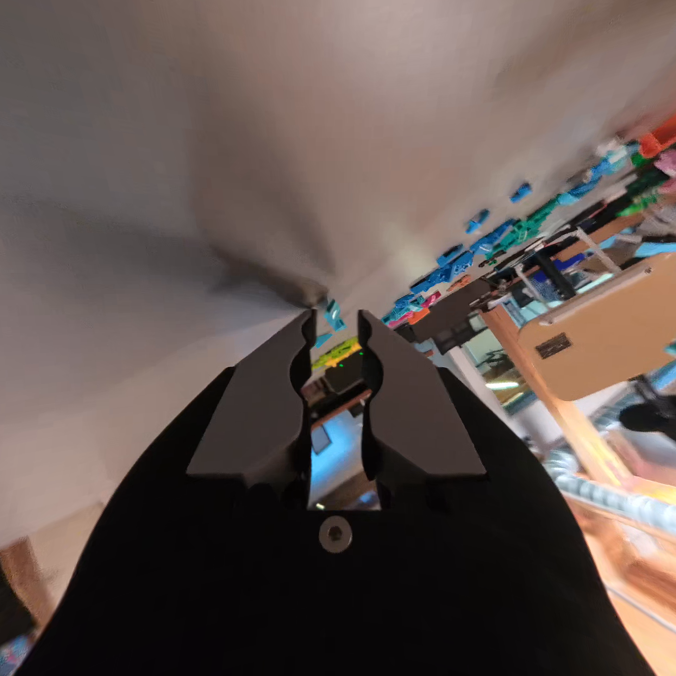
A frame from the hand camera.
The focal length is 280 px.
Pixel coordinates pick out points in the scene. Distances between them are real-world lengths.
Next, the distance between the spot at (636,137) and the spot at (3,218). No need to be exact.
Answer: roughly 33 centimetres
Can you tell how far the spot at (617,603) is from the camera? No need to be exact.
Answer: roughly 238 centimetres
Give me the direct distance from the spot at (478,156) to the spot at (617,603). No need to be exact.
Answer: roughly 397 centimetres
